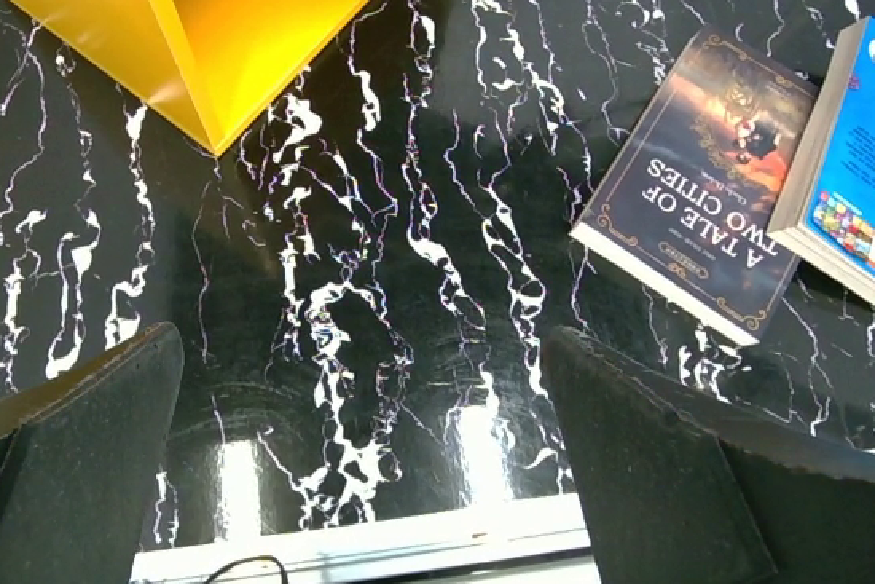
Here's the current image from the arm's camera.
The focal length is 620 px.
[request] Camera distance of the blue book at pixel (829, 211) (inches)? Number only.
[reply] 16.3
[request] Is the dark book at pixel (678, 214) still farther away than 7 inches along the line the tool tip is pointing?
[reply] Yes
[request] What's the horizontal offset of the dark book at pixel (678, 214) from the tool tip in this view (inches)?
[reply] right by 8.4
